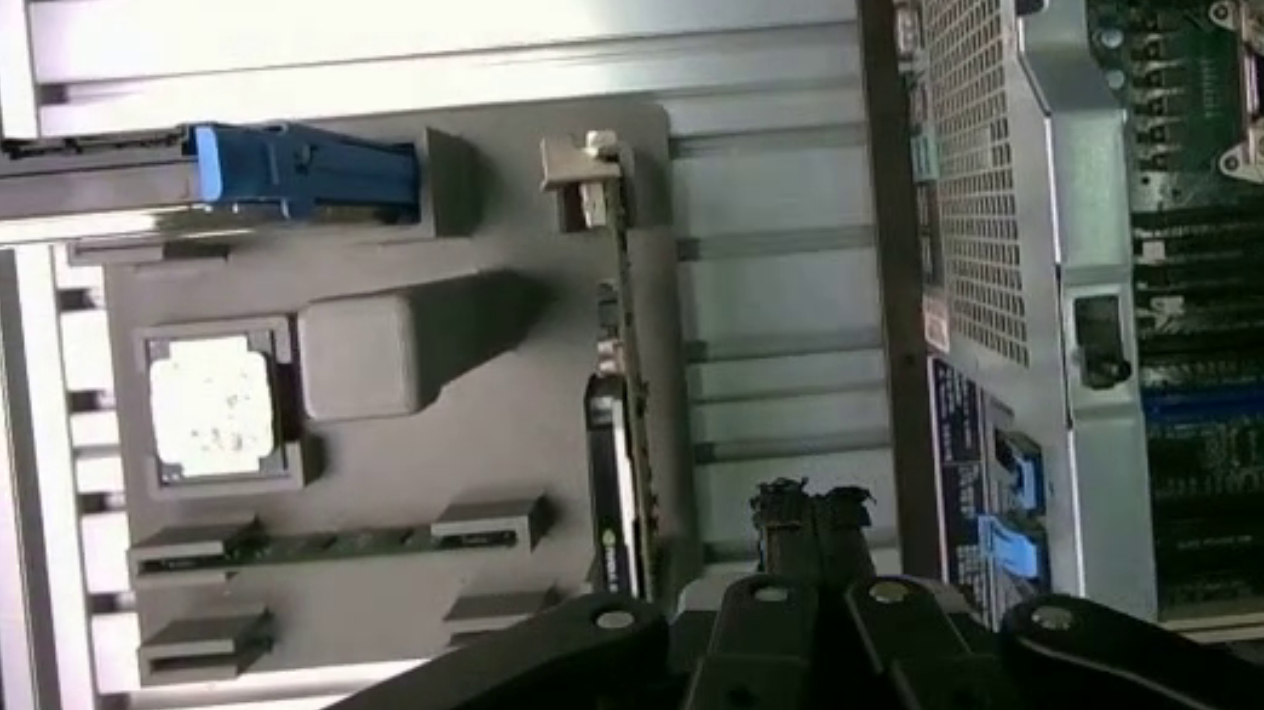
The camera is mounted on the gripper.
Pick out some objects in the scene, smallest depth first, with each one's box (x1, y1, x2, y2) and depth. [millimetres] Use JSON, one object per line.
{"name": "blue plastic component", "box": [1015, 453, 1046, 514], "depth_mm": 225}
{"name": "blue plastic component", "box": [189, 124, 421, 221], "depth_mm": 235}
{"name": "blue plastic component", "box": [978, 514, 1044, 582], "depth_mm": 235}
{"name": "gray component tray", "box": [107, 102, 700, 671], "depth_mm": 366}

